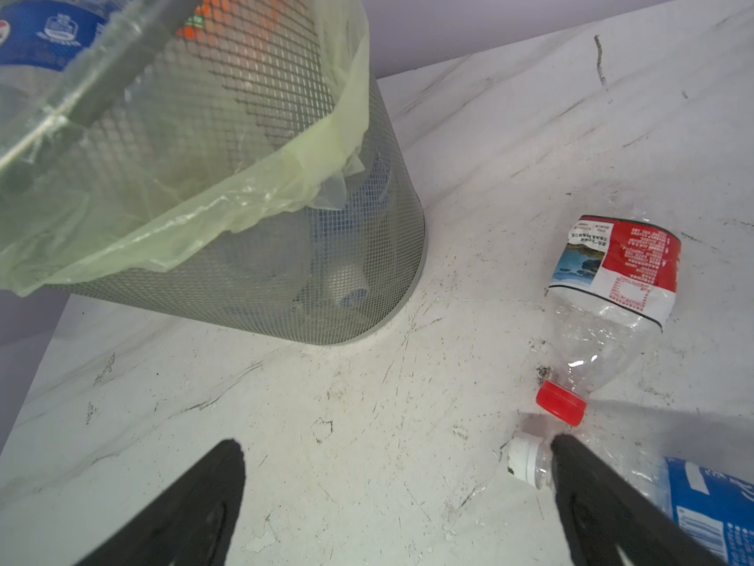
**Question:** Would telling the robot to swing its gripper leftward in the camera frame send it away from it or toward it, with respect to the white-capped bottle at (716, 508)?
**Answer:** Away from it.

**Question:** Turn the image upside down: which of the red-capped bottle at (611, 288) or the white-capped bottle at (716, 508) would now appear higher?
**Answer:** The white-capped bottle.

